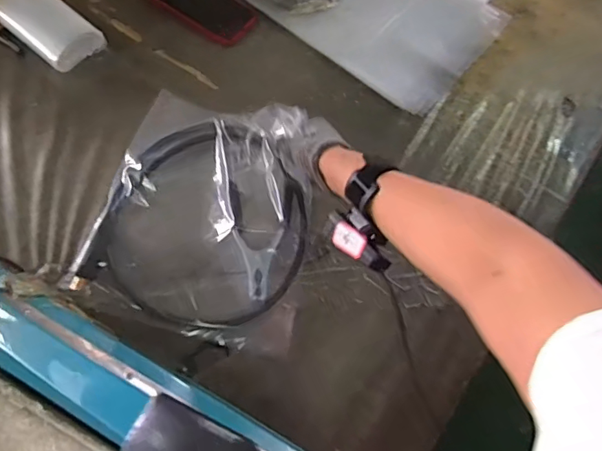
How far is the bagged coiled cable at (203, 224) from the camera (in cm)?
58.8
